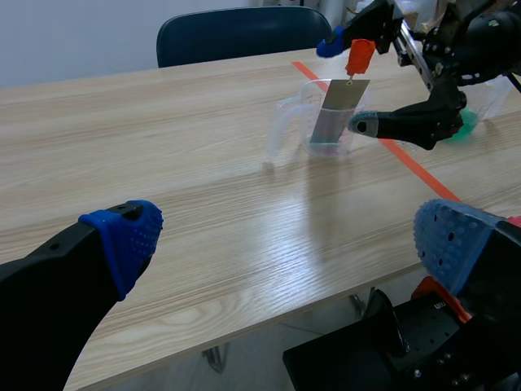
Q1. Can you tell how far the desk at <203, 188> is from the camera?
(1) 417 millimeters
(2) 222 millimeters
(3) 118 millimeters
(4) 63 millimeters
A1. 1

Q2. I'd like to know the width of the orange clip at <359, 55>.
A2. 22 millimeters

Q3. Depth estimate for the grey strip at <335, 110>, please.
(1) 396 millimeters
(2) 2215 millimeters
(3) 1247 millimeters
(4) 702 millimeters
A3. 1

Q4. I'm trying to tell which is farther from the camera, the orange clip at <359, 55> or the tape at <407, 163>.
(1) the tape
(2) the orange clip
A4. 1

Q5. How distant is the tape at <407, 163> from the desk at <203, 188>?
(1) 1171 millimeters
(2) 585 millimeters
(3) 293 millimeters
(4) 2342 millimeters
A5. 3

